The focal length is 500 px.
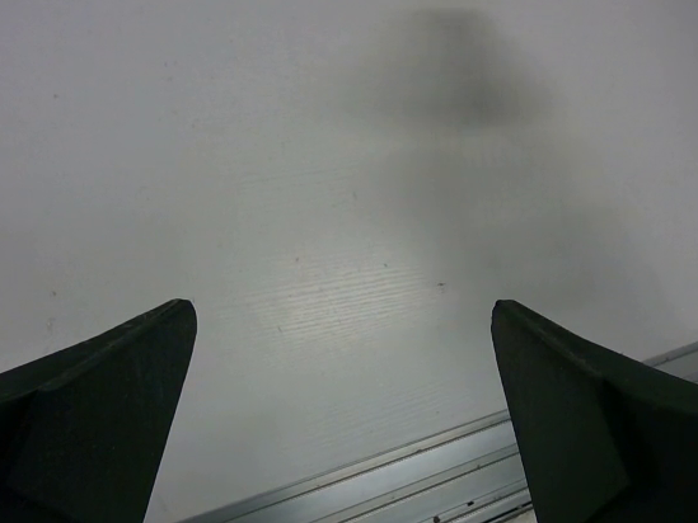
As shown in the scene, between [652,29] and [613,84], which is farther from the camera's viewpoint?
[652,29]

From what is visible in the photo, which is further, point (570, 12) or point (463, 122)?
point (570, 12)

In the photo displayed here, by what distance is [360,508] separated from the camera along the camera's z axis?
36.4 cm

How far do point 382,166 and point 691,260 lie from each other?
0.357 metres

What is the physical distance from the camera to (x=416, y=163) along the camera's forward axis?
0.448 m

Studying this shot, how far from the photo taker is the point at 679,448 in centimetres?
6.1

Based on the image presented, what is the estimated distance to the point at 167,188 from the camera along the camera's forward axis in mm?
379

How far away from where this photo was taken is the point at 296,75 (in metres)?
0.435

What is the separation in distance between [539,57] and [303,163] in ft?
0.989

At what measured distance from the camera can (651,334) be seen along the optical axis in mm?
480

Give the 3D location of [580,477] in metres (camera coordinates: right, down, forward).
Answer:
(0.043, 0.040, 0.091)

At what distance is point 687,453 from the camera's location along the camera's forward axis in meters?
0.060

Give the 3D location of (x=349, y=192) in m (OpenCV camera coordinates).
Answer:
(0.000, -0.059, 0.422)

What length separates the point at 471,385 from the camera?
41.2cm

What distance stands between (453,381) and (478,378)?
2.4 centimetres

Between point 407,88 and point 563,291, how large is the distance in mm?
242

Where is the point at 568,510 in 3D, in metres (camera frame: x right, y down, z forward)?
(0.043, 0.049, 0.096)

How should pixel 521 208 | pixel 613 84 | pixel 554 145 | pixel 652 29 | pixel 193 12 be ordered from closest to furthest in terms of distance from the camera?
pixel 193 12 → pixel 521 208 → pixel 554 145 → pixel 613 84 → pixel 652 29

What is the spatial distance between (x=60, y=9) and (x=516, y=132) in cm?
41.3

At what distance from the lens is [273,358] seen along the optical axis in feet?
1.219

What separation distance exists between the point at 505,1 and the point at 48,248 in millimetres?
504

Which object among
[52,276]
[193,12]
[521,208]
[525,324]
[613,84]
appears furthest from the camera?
[613,84]

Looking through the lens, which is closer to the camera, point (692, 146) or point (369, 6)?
point (369, 6)
